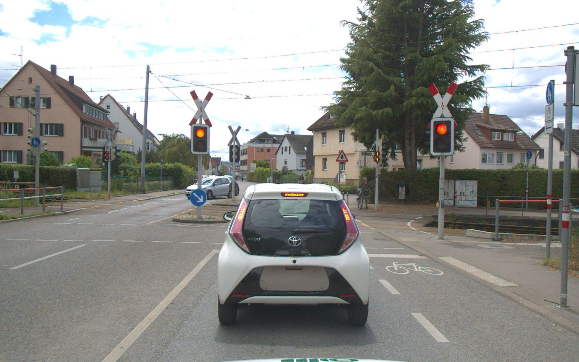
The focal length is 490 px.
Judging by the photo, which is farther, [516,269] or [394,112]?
[394,112]

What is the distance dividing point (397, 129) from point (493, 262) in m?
20.6

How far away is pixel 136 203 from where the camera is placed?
27289mm

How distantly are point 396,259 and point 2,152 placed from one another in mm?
54268

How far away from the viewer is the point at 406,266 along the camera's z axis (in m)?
9.02

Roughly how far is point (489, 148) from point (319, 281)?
58115 mm

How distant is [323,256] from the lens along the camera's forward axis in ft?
16.2

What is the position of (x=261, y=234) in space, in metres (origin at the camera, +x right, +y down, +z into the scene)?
(-0.34, 0.55, 4.95)

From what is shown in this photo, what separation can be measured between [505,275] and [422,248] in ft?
11.5

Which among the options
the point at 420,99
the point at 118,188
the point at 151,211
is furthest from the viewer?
the point at 118,188

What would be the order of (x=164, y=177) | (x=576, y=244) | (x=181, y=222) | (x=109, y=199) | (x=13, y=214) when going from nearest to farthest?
(x=576, y=244)
(x=181, y=222)
(x=13, y=214)
(x=109, y=199)
(x=164, y=177)

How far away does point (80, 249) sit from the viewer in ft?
34.0

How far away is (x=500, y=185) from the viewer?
85.0ft

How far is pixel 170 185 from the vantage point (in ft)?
171

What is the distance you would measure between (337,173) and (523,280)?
46.2 metres

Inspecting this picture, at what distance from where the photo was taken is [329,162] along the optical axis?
182 ft

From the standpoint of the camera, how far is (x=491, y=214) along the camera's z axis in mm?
22799

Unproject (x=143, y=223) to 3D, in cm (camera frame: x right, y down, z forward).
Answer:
(-502, 146, 1627)

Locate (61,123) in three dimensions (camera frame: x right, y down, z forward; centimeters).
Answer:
(-2542, -568, 5312)

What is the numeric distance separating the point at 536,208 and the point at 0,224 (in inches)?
949

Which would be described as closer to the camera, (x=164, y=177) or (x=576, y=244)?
(x=576, y=244)

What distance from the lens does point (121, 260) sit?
8729mm
